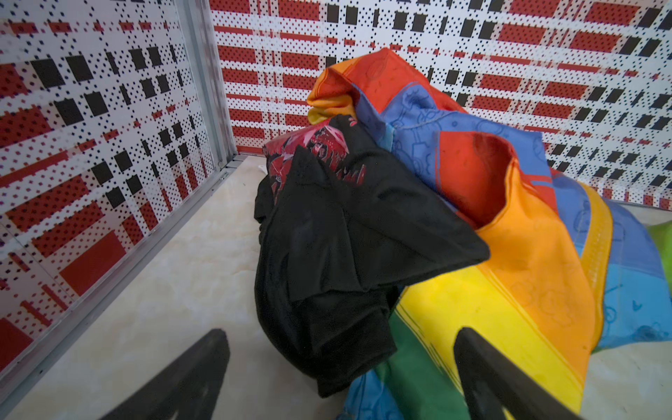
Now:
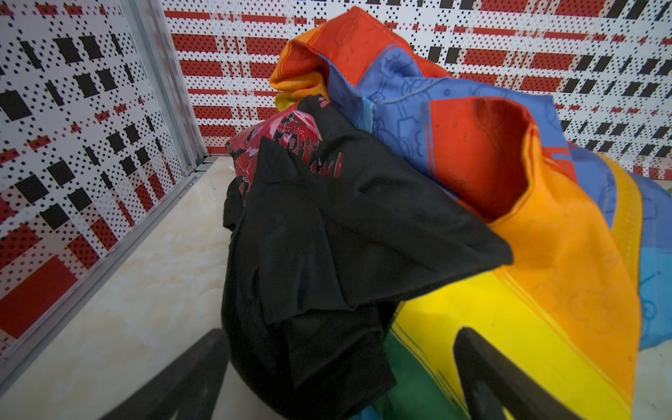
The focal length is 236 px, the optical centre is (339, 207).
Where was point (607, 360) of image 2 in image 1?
[566, 347]
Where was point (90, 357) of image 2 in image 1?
[146, 314]
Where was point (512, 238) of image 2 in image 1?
[492, 242]
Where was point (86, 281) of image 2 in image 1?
[133, 254]
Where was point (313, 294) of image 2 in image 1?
[333, 277]
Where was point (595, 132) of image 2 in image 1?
[606, 160]
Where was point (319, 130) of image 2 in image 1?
[346, 144]
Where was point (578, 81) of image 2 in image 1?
[589, 110]
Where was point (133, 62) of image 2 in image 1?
[184, 69]
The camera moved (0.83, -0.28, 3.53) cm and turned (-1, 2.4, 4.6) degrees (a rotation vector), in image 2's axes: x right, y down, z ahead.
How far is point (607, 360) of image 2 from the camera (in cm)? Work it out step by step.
In image 1: (566, 347)
Lens distortion: small, but non-square pixels can throw off triangulation
Estimated depth ≈ 10.8 cm
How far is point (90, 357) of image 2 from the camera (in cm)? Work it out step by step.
In image 1: (146, 314)
Lens distortion: small, but non-square pixels can throw off triangulation
Estimated depth ≈ 18.4 cm
